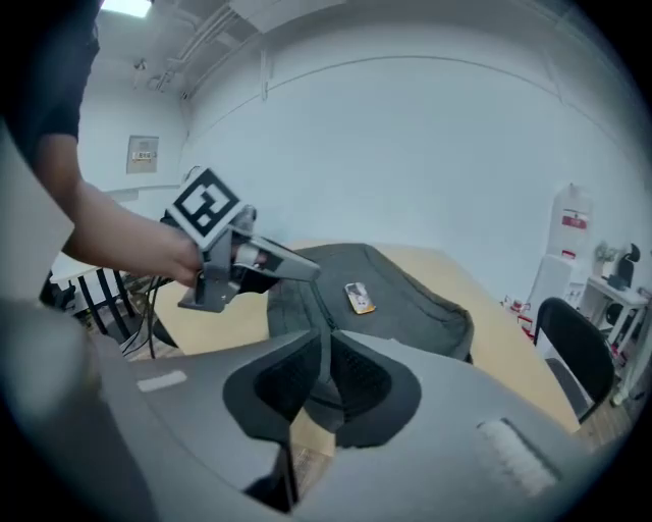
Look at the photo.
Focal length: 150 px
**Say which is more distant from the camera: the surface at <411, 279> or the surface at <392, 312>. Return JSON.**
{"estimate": "surface at <411, 279>"}

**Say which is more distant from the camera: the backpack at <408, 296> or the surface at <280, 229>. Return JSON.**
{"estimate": "surface at <280, 229>"}

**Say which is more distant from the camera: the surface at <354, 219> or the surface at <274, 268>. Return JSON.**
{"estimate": "surface at <354, 219>"}

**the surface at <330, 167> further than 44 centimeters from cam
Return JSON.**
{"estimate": true}

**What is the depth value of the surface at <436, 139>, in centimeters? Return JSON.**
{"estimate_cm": 65.8}

